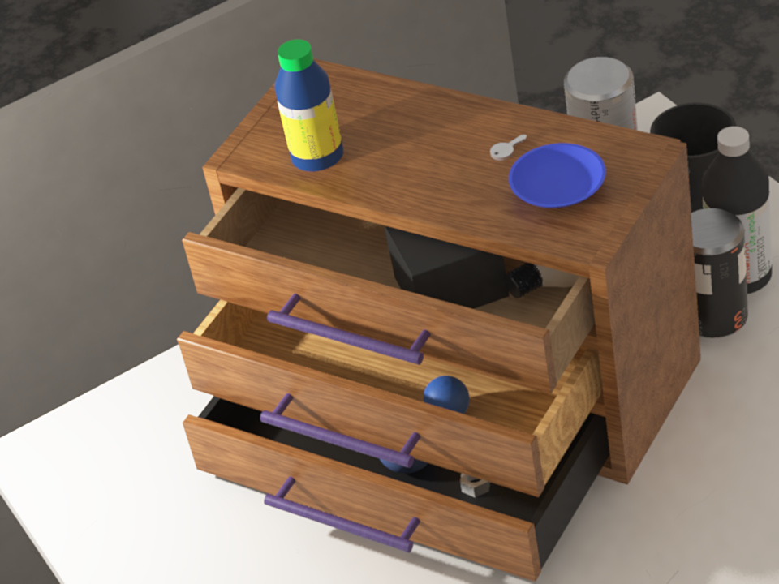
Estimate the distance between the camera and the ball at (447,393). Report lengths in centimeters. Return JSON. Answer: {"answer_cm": 191}
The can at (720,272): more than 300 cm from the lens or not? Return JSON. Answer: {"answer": false}
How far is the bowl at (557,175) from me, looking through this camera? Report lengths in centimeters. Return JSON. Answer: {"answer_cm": 190}
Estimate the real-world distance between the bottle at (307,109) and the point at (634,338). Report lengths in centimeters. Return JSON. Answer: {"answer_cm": 36}
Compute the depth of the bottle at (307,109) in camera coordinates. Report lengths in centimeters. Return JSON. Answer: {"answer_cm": 191}
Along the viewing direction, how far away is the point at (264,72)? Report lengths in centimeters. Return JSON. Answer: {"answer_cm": 254}
